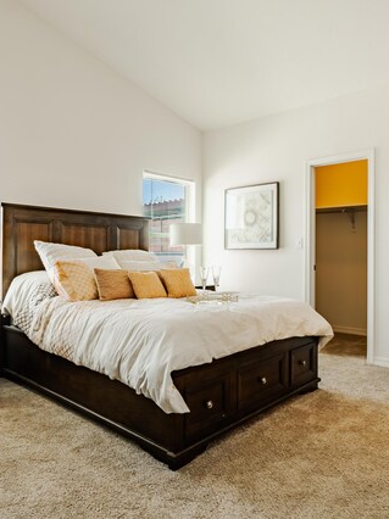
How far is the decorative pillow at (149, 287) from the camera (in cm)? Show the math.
Edge pixels: (128, 272), (166, 297)
Actual size ≈ 36.6 cm
Size in the image = √((166 − 128)² + (297 − 272)²) = 45 px
Focal length ≈ 400 px
Depth = focal length × actual size / size in the image = 400 × 36.6 / 45 = 325.3 cm
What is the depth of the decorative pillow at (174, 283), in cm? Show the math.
Edge pixels: (158, 271), (196, 294)
Actual size ≈ 38.1 cm
Size in the image = √((196 − 158)² + (294 − 271)²) = 44 px
Depth = focal length × actual size / size in the image = 400 × 38.1 / 44 = 346.4 cm
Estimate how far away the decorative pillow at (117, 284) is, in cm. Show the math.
Edge pixels: (95, 284), (131, 284)
Actual size ≈ 27.9 cm
Size in the image = 131 − 95 = 36 px
Depth = focal length × actual size / size in the image = 400 × 27.9 / 36 = 310.0 cm
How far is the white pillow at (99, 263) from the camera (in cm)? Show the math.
Edge pixels: (77, 260), (115, 260)
Actual size ≈ 33.8 cm
Size in the image = 115 − 77 = 38 px
Depth = focal length × actual size / size in the image = 400 × 33.8 / 38 = 355.8 cm
